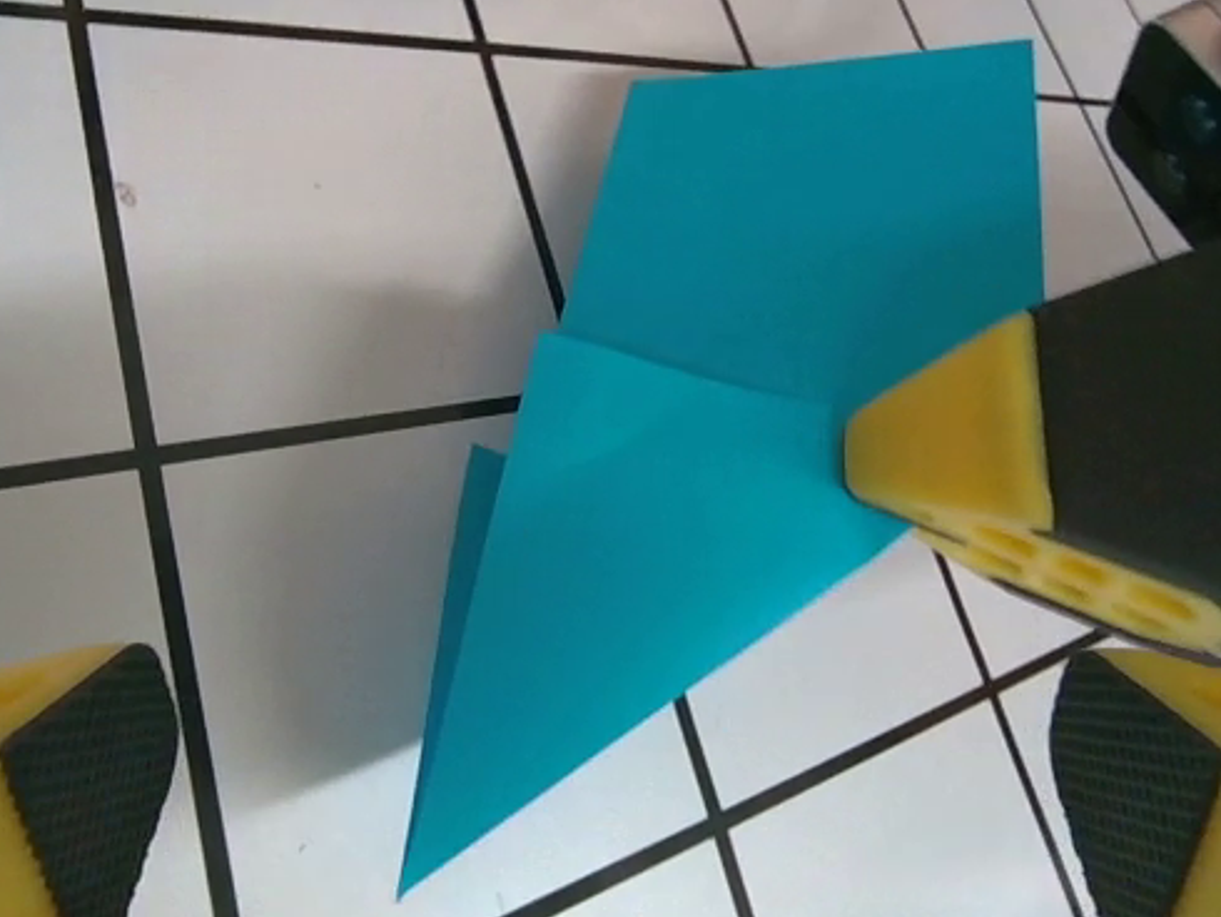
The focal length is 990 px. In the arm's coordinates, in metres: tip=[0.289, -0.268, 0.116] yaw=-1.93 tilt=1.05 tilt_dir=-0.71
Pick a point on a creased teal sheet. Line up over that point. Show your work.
Creased teal sheet: pixel (811, 228)
Spot straight below the gripper: (296, 768)
Error right in the picture ≈ 0.076 m
Error up in the picture ≈ 0.105 m
Picture right, in the arm's axes = (cos(yaw), sin(yaw)) = (cos(-1.93), sin(-1.93)) = (-0.352, -0.936)
Picture up, in the arm's axes = (-sin(yaw), cos(yaw)) = (0.936, -0.352)
Move = error right · picture right + error up · picture up = 0.076 · (-0.352, -0.936) + 0.105 · (0.936, -0.352) = (0.072, -0.108) m
New position = tip + move = (0.289, -0.268) + (0.072, -0.108) = (0.361, -0.376) m
Length of the move = √(0.072² + (-0.108)²) = 0.130 m
Lined up to begin with (within 0.02 m)? 0.130 ≥ 0.02, so no
